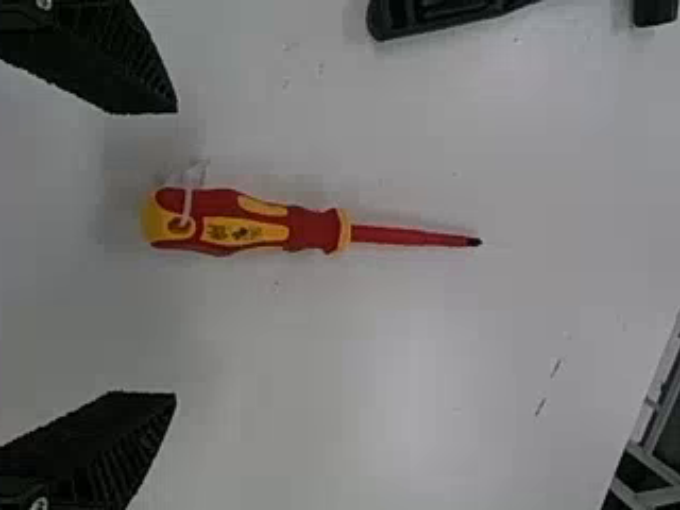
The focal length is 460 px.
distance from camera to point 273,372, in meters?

0.28 m

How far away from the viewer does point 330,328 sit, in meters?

0.28 m

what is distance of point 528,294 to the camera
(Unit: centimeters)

34 cm

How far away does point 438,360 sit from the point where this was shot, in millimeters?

324 mm

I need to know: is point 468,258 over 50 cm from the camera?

no

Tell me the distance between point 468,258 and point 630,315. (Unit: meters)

0.19 m

